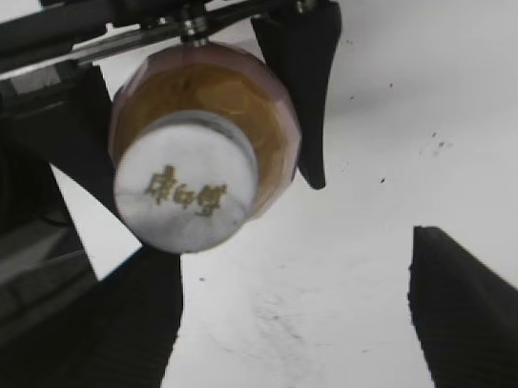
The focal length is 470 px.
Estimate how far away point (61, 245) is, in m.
0.88
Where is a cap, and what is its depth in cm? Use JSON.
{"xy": [186, 177], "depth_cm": 10.2}
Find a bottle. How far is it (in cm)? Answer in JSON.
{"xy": [205, 131], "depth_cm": 10.2}
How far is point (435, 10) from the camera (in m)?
0.32
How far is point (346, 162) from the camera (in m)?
0.34
